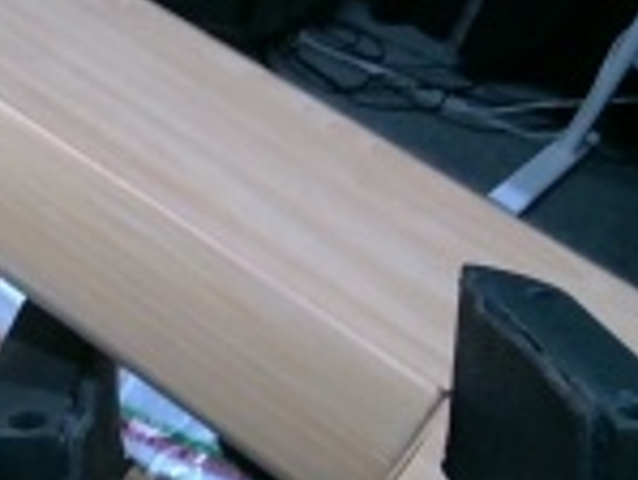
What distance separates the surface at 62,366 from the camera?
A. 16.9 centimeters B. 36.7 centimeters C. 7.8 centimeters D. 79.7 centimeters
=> C. 7.8 centimeters
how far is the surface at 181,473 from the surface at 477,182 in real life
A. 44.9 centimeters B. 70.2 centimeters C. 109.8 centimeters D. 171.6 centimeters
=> D. 171.6 centimeters
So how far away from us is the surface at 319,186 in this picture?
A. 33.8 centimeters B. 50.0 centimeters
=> B. 50.0 centimeters
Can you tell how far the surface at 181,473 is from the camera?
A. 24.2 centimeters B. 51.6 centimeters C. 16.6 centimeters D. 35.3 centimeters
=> A. 24.2 centimeters
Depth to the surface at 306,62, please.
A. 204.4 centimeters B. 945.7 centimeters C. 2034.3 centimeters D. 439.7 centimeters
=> A. 204.4 centimeters
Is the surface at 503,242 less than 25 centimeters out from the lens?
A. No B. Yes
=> A. No
